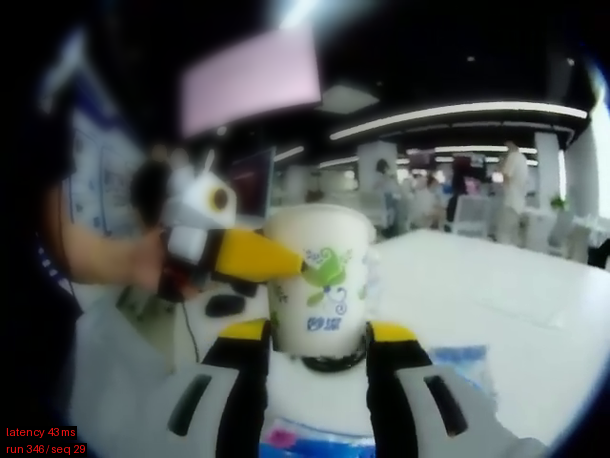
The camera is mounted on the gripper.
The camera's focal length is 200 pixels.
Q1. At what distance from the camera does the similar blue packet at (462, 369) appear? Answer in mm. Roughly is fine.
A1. roughly 179 mm

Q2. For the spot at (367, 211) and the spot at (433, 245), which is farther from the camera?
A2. the spot at (367, 211)

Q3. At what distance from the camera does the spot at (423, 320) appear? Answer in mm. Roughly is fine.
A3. roughly 330 mm

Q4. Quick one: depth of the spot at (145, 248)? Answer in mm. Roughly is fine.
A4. roughly 148 mm

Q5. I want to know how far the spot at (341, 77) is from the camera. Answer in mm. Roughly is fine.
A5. roughly 2260 mm

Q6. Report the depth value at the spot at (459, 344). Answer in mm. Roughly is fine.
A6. roughly 238 mm

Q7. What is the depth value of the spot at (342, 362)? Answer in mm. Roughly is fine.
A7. roughly 249 mm

